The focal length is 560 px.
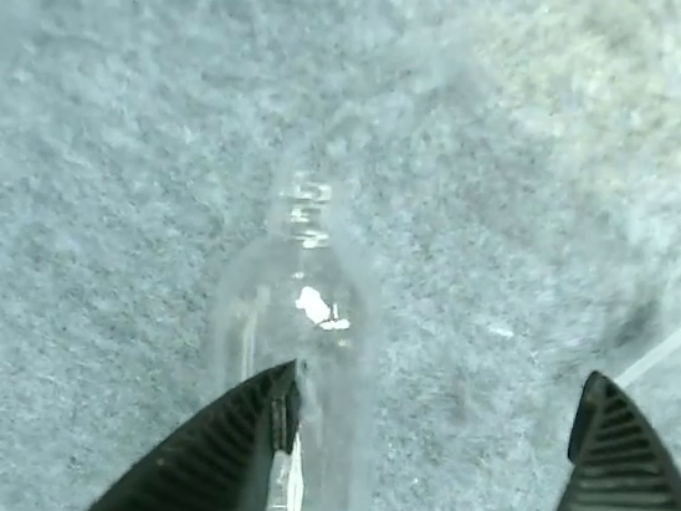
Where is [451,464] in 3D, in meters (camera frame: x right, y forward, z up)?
(0.035, 0.174, -0.066)

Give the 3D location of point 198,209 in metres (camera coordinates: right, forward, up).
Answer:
(-0.036, 0.144, 0.012)

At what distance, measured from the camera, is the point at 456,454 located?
173 millimetres

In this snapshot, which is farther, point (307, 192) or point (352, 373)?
point (352, 373)

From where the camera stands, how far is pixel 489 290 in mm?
150

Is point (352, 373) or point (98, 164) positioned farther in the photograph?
point (352, 373)

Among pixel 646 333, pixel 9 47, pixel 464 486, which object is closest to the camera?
pixel 9 47

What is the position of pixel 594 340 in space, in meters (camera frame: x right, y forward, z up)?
(0.071, 0.155, -0.024)

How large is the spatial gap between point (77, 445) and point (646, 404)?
0.570 feet

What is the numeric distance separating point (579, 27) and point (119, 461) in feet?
0.58

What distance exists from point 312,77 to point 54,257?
0.08 meters

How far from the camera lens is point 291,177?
139 mm

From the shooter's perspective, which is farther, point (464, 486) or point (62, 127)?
point (464, 486)

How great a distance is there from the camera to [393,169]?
13.8 cm

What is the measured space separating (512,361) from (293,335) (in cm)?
6.3

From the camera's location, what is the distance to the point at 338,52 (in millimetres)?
128

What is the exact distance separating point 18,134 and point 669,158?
0.16 m

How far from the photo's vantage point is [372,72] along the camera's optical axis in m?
0.13

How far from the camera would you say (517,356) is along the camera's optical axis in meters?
0.16

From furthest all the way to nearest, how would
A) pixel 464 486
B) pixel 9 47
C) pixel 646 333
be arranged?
pixel 464 486, pixel 646 333, pixel 9 47

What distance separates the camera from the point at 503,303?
0.15 metres

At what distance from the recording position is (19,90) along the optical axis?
13.4 cm

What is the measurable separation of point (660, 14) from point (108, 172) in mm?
132
